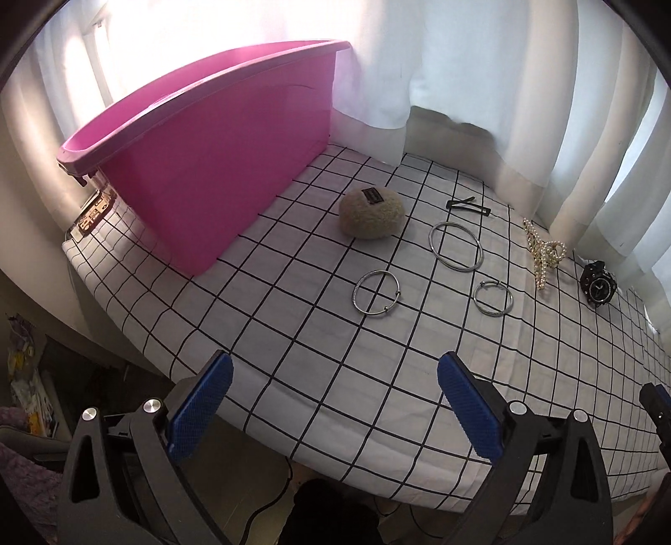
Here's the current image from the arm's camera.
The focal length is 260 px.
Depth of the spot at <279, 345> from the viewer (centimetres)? About 22.1 cm.
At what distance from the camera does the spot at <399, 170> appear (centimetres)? It's roughly 35.5 cm from the lens.
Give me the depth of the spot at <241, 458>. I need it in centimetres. Roughly 74.1 cm from the viewpoint.
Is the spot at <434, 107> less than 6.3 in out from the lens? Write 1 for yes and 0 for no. 0
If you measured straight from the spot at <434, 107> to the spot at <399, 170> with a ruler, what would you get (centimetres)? Best guess: 12.2 cm.
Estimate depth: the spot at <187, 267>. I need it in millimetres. Close to 240 mm.
